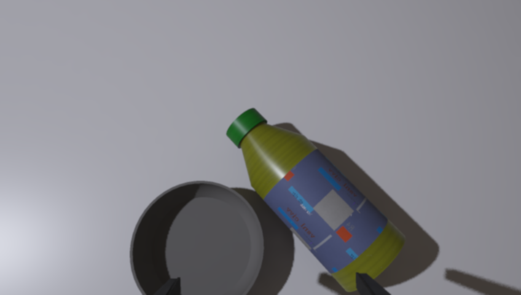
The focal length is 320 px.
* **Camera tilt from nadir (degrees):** 18
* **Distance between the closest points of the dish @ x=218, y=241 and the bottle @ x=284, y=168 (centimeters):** 0.9
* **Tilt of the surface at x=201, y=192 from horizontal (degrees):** 61
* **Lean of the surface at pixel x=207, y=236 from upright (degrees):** 90
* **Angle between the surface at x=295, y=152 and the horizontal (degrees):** 14
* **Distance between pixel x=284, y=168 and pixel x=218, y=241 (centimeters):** 7.7
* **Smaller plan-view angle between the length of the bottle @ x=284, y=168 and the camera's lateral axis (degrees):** 48
